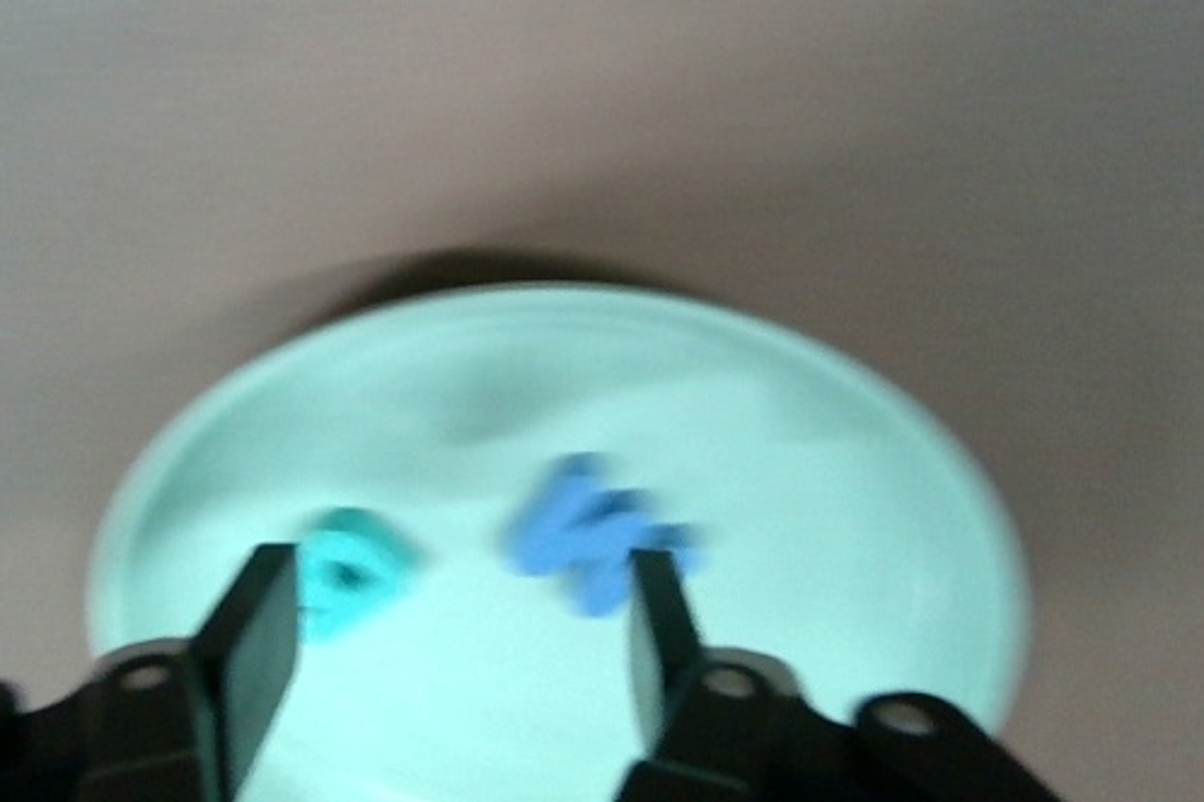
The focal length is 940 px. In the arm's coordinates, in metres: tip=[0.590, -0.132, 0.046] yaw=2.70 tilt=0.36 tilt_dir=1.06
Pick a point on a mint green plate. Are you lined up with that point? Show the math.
Mint green plate: pixel (470, 716)
Spot straight below the gripper: (481, 450)
Error right in the picture ≈ -0.007 m
Error up in the picture ≈ -0.088 m
Picture right, in the arm's axes = (cos(yaw), sin(yaw)) = (cos(2.70), sin(2.70)) = (-0.904, 0.427)
Picture up, in the arm's axes = (-sin(yaw), cos(yaw)) = (-0.427, -0.904)
Move = error right × picture right + error up × picture up = -0.007 × (-0.904, 0.427) + (-0.088) × (-0.427, -0.904) = (0.044, 0.077) m
Goal = tip + move = (0.590, -0.132) + (0.044, 0.077) = (0.634, -0.055) m
Length of the move = √(0.044² + 0.077²) = 0.089 m
Lined up (within 0.02 m)? 0.089 ≥ 0.02, so no
